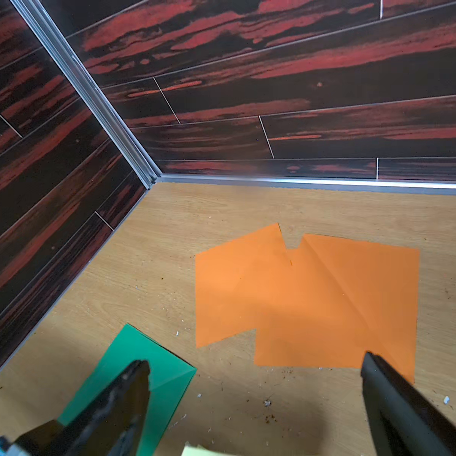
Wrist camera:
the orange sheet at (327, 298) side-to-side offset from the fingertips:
11.9cm to the right
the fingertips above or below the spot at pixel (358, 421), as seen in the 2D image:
above
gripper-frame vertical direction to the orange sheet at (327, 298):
down
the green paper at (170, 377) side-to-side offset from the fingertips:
12.7cm to the left
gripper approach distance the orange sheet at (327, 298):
24.9cm
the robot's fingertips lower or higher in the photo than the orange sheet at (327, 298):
lower
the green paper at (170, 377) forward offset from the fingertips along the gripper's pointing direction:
19.7cm
